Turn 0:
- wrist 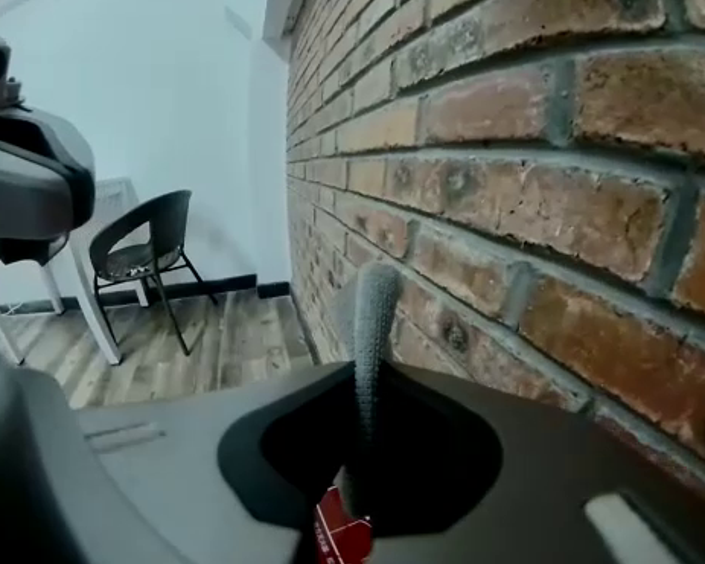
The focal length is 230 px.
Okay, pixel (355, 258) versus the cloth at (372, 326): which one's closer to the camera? The cloth at (372, 326).
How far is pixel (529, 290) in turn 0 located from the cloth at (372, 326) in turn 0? 99 millimetres.
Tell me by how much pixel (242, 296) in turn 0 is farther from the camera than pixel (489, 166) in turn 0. 1260 millimetres.
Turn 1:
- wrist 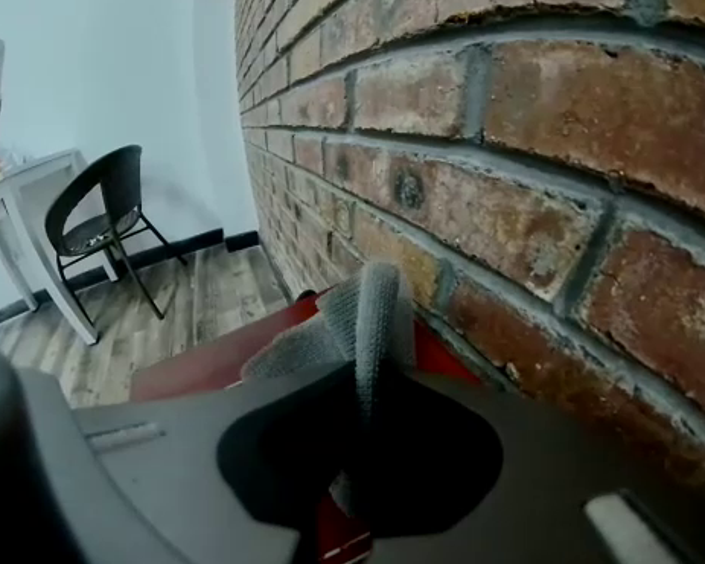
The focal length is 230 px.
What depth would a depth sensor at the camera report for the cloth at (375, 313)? 104 millimetres.
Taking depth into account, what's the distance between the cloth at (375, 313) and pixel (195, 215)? 1446 millimetres.
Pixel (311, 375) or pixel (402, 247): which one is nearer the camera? Pixel (311, 375).
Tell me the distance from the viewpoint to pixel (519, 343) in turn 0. 129 millimetres.
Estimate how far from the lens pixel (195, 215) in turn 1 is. 1157 millimetres.
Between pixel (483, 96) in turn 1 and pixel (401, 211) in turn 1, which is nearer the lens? Pixel (483, 96) in turn 1.
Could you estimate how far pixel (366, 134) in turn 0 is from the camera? 268 millimetres.
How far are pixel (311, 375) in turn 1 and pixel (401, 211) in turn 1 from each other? 121 millimetres.
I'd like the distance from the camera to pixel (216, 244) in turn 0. 1258 millimetres.
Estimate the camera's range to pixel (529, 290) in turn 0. 118 millimetres.
